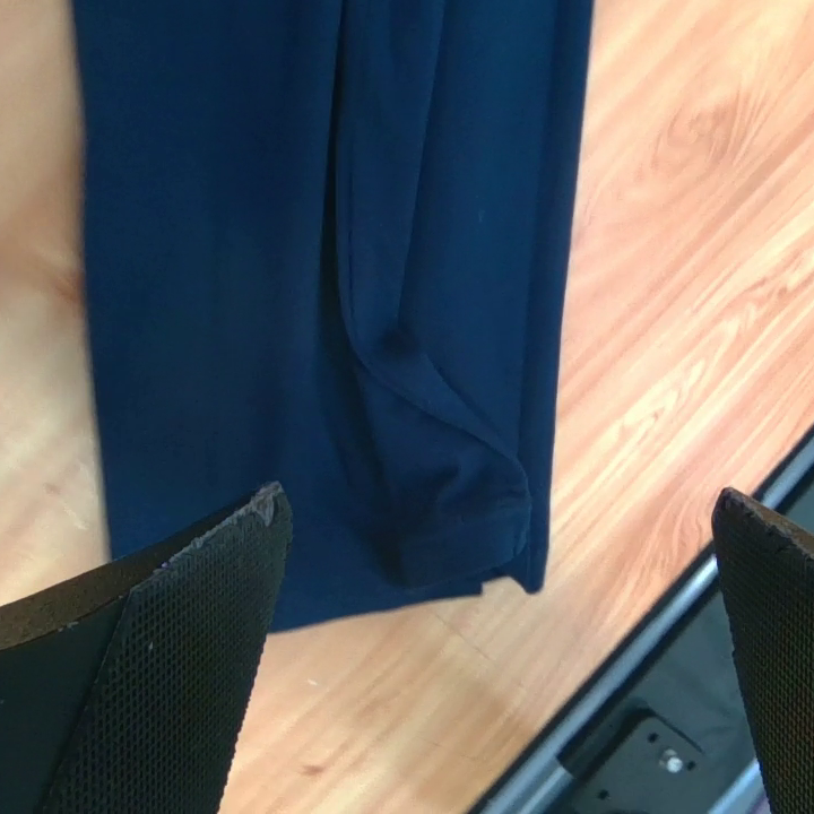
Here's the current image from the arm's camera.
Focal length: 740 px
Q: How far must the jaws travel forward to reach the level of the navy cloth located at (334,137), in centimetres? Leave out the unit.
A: 15.8
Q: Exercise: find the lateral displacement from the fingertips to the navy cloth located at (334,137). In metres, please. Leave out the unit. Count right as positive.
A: -0.060
